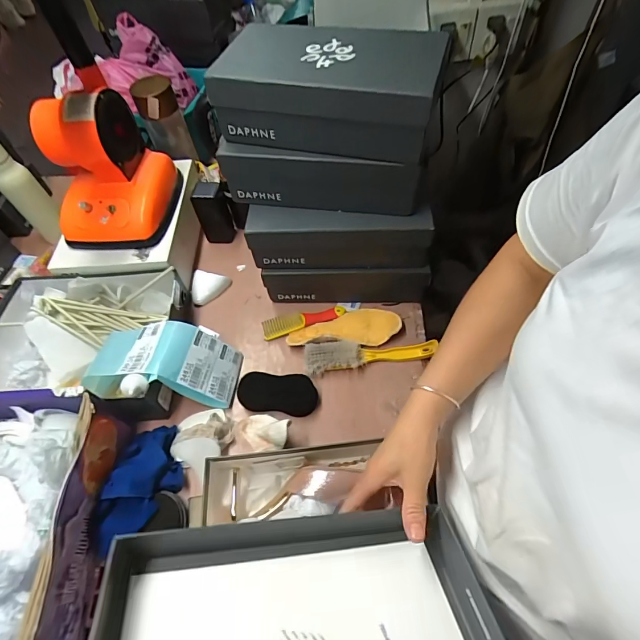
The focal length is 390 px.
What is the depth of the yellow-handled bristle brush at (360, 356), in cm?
67.7
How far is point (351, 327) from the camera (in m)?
0.706
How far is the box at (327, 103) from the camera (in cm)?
55.0
